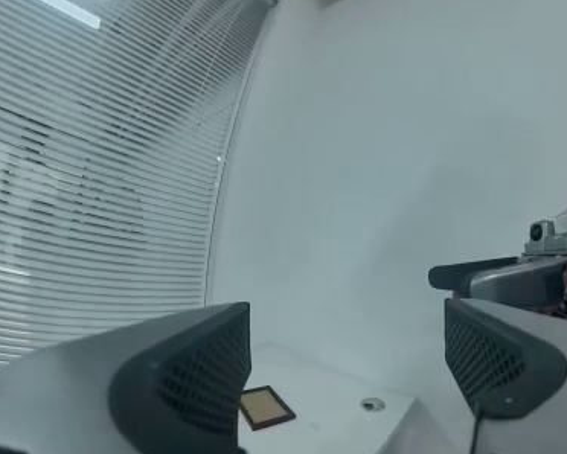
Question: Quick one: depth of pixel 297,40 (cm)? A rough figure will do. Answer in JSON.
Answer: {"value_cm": 102}

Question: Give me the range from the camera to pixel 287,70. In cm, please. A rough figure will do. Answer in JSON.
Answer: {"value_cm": 100}

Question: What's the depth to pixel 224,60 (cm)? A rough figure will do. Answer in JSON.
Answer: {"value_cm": 81}

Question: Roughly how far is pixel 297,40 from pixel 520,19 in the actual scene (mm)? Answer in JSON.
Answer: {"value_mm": 1071}

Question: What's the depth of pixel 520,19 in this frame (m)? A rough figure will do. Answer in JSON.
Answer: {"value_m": 0.31}

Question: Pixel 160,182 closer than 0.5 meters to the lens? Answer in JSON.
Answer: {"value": false}

